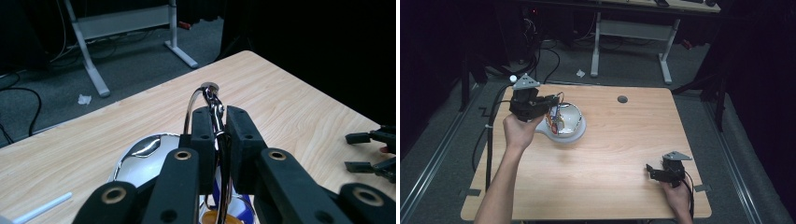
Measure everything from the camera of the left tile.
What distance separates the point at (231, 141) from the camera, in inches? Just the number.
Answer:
3.6
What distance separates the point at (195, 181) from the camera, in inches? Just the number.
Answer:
2.4
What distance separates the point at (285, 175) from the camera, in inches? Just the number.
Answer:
2.5
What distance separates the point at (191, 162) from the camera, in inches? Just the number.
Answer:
2.7
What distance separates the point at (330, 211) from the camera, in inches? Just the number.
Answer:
1.9
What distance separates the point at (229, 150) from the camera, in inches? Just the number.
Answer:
3.6
